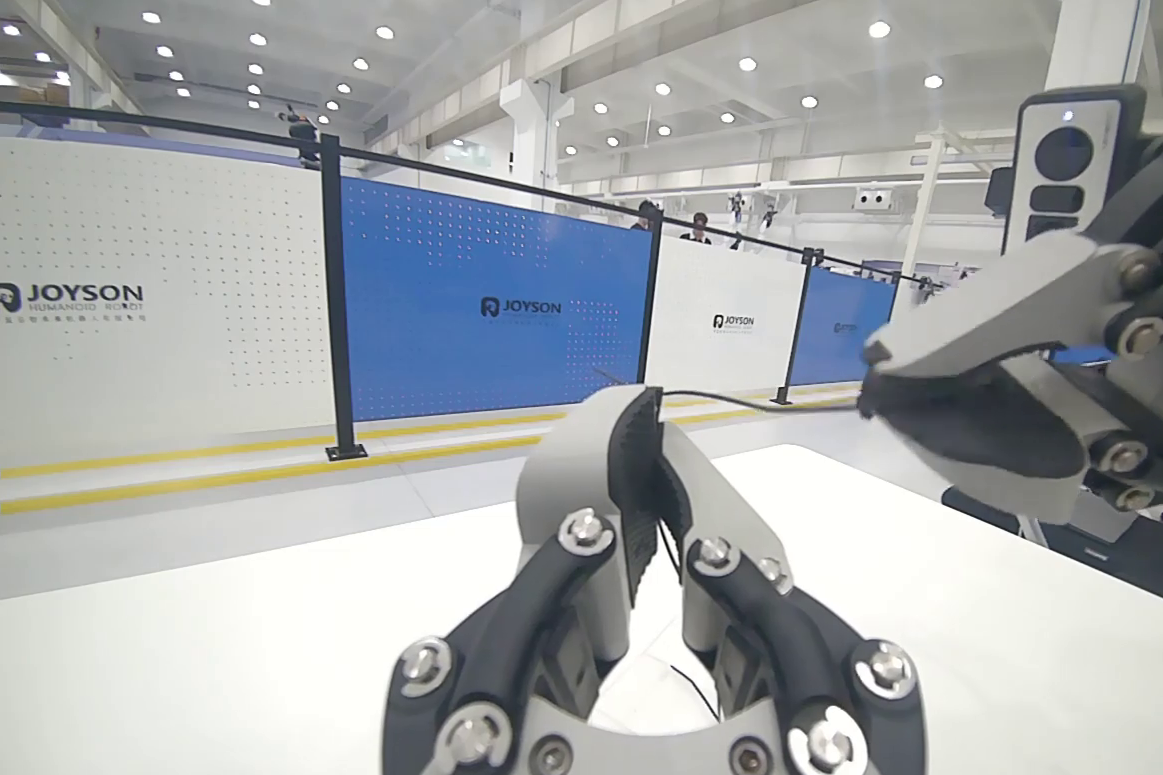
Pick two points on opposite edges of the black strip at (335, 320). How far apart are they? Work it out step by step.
True size ≈ 108.7 cm
Endpoints: (320, 141), (347, 459)
Size in pixels = sqrt((347 - 320)^2 + (459 - 141)^2) = 319 px
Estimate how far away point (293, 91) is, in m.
5.717
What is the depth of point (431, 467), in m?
1.914
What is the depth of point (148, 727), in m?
0.231
